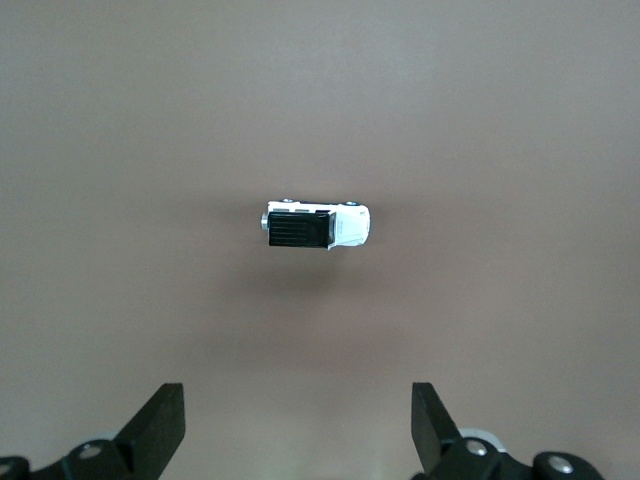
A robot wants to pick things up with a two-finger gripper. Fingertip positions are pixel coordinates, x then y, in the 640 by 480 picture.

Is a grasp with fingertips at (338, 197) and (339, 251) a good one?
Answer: Yes

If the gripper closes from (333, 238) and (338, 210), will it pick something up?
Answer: No

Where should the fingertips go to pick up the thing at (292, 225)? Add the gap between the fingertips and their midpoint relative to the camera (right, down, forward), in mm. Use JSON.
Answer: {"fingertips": [[304, 194], [320, 249]], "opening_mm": 70, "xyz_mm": [-12, -26, 468]}

